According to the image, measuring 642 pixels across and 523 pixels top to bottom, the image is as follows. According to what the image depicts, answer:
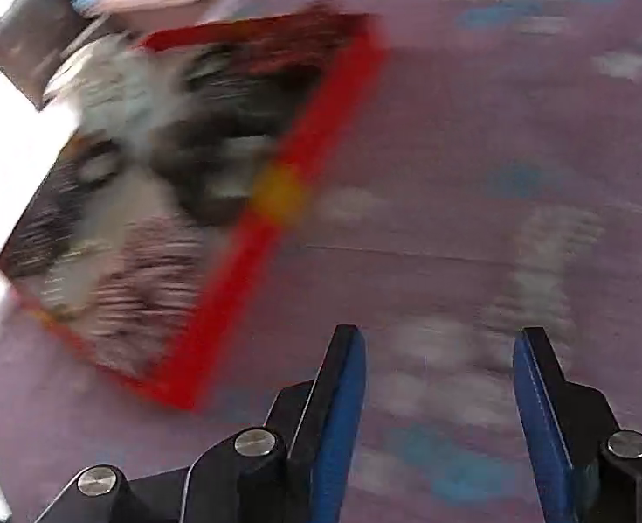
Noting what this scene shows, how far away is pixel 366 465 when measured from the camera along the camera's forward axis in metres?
0.211

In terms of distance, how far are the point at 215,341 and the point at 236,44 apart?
0.263m

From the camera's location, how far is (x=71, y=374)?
0.331 m

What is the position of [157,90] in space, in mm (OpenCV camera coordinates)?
(-150, -144, 444)

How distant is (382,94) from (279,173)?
8.9 centimetres

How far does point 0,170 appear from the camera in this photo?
3009 millimetres

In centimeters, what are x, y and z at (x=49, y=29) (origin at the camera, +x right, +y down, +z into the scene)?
(-191.8, -145.0, 305.1)

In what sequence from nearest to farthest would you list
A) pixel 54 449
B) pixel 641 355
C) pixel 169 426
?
1. pixel 641 355
2. pixel 169 426
3. pixel 54 449

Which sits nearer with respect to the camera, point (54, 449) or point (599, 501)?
point (599, 501)

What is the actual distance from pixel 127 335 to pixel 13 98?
376.3 centimetres

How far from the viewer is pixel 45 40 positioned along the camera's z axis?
10.059ft

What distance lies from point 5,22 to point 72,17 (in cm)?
50.0

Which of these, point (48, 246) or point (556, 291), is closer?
point (556, 291)

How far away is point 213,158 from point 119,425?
16.4 cm

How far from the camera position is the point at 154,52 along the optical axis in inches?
19.09

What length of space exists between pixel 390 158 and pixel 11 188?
3.070 metres

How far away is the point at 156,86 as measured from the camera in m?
0.449

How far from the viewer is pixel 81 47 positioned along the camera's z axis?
2.815m

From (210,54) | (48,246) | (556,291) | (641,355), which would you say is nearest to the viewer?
(641,355)

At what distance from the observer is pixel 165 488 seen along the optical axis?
80mm

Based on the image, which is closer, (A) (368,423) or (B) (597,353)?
(B) (597,353)

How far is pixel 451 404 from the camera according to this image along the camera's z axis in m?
0.206

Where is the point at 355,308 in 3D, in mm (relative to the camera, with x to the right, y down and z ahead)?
(16, 22, 251)
